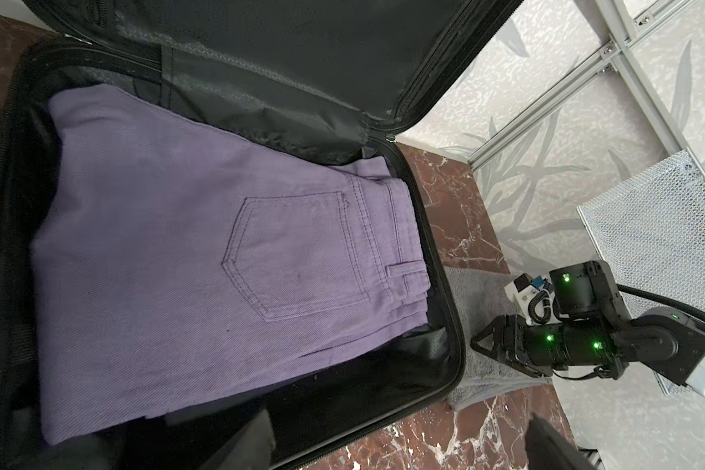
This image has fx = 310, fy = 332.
> If the robot shifts sideways to the camera's right, does it go away from or toward the purple garment at pixel <228, 263>?
Options: away from | toward
away from
> Should the operator aim the camera further left or right to frame the purple garment at pixel <228, 263> in the middle?
Options: right | left
left
